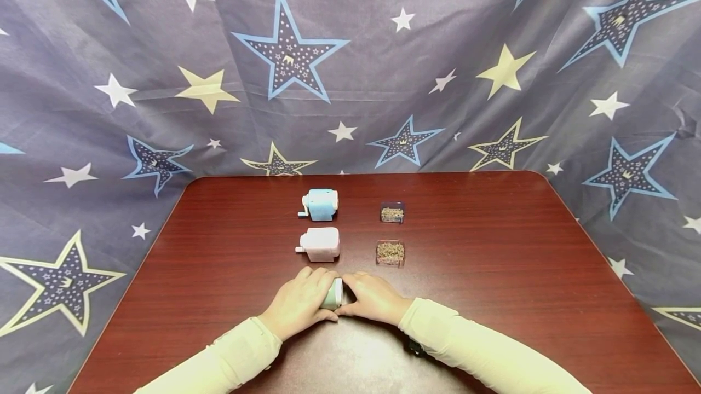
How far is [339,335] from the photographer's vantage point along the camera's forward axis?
1.570 feet

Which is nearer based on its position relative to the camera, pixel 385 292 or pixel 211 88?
pixel 385 292

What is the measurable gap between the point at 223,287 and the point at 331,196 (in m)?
0.302

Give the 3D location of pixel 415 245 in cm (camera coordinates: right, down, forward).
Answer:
(12.8, 12.2, 60.9)

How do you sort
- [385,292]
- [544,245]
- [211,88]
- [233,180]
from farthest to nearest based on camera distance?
[233,180], [544,245], [211,88], [385,292]

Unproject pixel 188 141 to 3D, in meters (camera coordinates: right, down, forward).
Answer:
(-0.407, -0.147, 0.633)

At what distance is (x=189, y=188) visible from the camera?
0.744 metres

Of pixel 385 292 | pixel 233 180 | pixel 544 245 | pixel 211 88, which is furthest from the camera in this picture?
pixel 233 180

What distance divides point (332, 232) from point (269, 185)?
1.077 feet

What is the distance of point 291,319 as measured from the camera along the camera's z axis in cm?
39.6

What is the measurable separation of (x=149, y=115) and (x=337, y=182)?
448mm

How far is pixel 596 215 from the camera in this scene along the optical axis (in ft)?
1.952

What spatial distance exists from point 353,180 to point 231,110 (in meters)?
0.358

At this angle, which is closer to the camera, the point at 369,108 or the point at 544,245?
the point at 369,108

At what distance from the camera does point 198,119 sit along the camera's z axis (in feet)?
1.952

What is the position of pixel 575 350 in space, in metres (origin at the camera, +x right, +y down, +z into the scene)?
(0.368, 0.290, 0.453)

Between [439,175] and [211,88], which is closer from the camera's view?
[211,88]

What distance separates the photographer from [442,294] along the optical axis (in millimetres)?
530

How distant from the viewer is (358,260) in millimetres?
585

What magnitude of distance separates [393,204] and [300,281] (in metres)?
0.326

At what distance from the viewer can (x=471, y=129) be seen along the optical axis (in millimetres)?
627

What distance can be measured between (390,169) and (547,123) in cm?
40.2

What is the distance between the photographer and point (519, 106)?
0.583m
